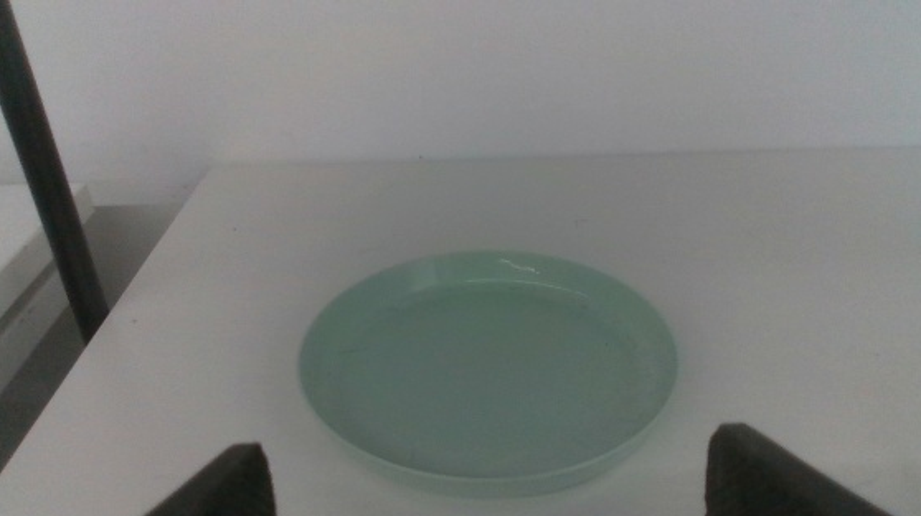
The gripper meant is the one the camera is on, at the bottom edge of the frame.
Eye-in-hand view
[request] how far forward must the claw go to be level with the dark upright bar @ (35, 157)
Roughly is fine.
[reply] 288 millimetres more.
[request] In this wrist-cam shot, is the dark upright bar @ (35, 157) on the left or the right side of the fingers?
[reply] Hmm, left.
